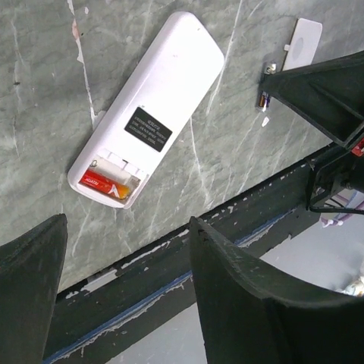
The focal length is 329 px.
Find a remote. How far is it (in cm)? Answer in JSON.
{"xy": [146, 114], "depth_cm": 21.0}
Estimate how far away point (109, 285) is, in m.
0.293
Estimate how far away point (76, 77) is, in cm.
19.4
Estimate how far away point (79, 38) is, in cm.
18.5
